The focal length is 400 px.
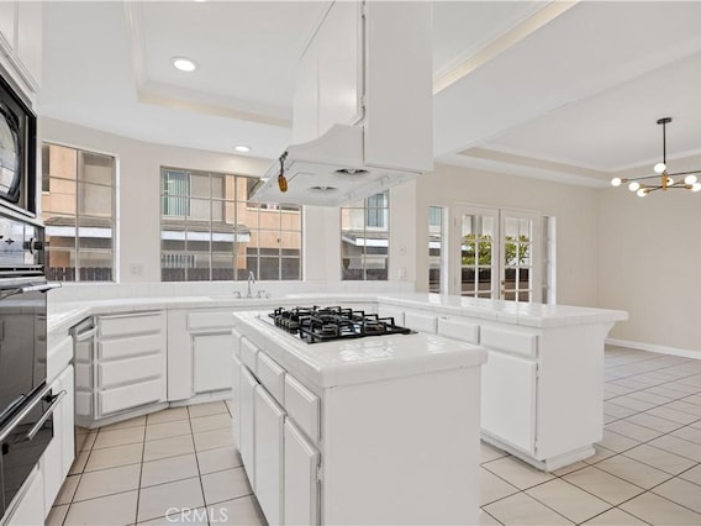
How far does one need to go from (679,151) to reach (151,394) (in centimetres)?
662

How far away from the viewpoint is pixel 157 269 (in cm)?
387

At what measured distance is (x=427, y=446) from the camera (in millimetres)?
1313

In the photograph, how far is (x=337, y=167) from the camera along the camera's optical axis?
1.80 metres

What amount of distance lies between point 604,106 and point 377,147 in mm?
3189

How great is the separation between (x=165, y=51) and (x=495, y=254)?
15.0 ft

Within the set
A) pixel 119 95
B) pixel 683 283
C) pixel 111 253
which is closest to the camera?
pixel 119 95

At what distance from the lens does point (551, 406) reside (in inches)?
90.2

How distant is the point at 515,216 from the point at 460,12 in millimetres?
3980

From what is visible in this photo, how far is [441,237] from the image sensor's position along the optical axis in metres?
5.23

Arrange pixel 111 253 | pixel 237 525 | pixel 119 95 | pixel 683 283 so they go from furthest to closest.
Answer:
pixel 683 283 → pixel 111 253 → pixel 119 95 → pixel 237 525

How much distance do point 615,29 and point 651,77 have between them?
150cm

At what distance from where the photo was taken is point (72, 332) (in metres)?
2.45

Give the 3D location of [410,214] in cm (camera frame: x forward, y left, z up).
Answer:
(475, -71, 58)

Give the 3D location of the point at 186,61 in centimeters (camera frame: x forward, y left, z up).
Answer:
(273, 112, 138)

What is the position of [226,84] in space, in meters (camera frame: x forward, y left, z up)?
(3.11, 0.96, 1.38)

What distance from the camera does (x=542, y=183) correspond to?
601cm

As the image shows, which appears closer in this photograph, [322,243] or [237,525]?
[237,525]

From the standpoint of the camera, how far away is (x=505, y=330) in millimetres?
2436

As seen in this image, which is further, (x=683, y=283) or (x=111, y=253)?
(x=683, y=283)

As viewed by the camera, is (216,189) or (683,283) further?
(683,283)

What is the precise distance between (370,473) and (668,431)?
2.87 meters

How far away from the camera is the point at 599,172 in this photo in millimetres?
6032
